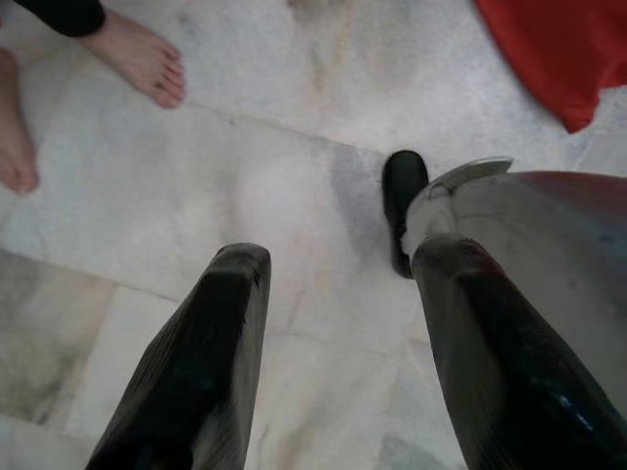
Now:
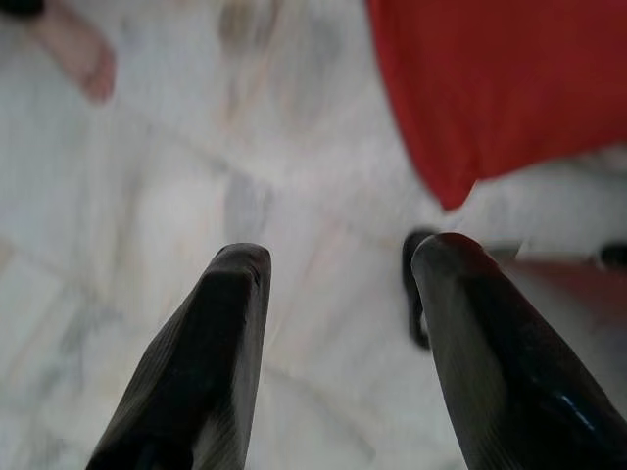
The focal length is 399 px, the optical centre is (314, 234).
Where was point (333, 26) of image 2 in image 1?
out of view
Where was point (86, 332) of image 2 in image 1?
hidden
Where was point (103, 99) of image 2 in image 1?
[175, 101]
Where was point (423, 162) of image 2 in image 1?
[545, 83]
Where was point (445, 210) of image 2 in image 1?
[570, 131]
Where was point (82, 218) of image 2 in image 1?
[180, 233]
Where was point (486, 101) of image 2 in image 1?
out of view
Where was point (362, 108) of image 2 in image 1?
[459, 44]
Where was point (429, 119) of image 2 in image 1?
[555, 31]
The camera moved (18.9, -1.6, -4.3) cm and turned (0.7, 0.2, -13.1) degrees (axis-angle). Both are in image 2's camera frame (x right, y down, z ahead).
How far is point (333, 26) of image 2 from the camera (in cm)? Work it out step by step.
Match in image 1: out of view, so can't triangulate
Depth ~ 61.3 cm
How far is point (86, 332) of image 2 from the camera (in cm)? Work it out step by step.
Match in image 1: hidden, so can't triangulate
Depth ~ 71.6 cm
